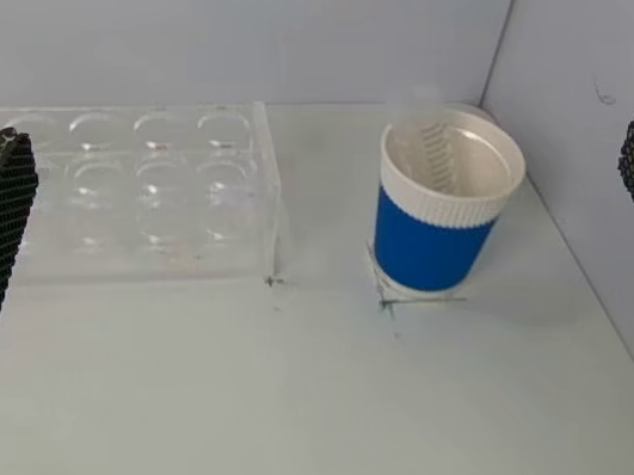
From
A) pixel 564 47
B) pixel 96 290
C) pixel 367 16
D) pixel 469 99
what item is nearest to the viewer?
pixel 96 290

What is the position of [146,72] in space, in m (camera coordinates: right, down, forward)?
(-0.125, -0.121, 0.553)

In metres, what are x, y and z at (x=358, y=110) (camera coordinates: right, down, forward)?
(0.031, -0.097, 0.586)

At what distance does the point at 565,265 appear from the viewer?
495mm

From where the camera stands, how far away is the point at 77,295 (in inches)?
16.87

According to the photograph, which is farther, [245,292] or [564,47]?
[564,47]

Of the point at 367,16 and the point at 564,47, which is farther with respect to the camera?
the point at 367,16

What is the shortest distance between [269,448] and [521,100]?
318mm

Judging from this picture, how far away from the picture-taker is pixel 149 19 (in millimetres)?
524

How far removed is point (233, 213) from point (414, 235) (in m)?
0.103

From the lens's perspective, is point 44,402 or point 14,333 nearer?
point 44,402

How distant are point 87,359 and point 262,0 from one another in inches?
10.78

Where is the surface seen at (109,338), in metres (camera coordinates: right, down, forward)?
(-0.111, 0.053, 0.412)

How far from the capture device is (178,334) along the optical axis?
1.376 ft

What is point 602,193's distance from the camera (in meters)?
0.471

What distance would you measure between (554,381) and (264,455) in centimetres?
16.3

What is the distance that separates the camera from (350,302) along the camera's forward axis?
1.481 ft

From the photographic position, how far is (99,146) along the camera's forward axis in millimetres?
461

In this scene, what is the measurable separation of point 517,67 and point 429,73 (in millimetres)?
70

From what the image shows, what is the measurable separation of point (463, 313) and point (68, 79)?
0.320 metres

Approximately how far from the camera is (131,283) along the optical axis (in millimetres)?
441

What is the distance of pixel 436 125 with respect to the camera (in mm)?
440

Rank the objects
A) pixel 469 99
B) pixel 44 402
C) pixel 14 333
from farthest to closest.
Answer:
pixel 469 99
pixel 14 333
pixel 44 402
